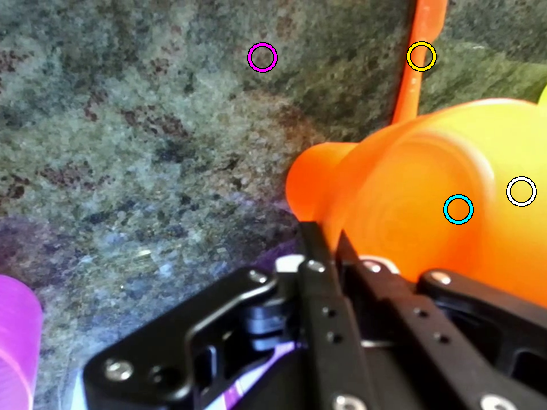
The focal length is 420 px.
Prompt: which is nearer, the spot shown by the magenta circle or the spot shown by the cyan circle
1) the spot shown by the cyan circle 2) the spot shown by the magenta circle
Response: 1

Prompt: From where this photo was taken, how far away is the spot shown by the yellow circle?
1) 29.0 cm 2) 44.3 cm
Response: 1

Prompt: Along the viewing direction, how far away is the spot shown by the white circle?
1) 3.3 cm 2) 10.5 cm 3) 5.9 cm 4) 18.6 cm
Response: 4

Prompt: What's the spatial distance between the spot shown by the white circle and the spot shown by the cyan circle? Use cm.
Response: 2.7 cm

